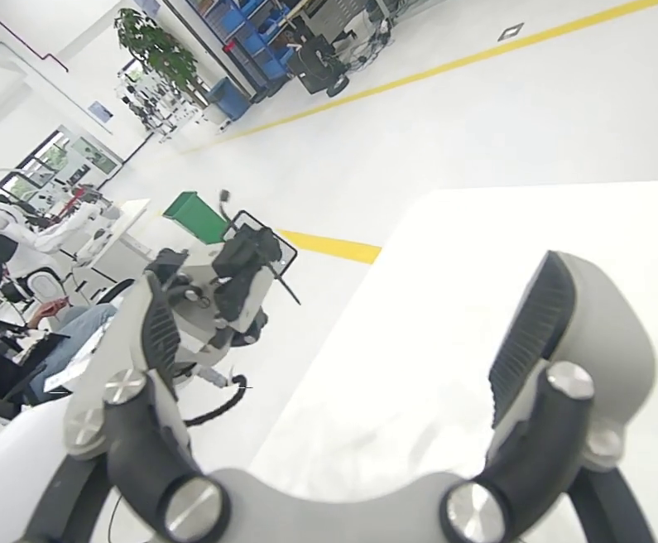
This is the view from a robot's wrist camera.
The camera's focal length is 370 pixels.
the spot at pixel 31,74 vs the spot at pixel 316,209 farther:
spot at pixel 31,74
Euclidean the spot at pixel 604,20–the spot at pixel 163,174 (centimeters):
528
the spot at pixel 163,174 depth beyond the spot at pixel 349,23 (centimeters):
158
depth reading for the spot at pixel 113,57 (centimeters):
576
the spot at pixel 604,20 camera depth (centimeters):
165
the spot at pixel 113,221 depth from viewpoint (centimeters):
261
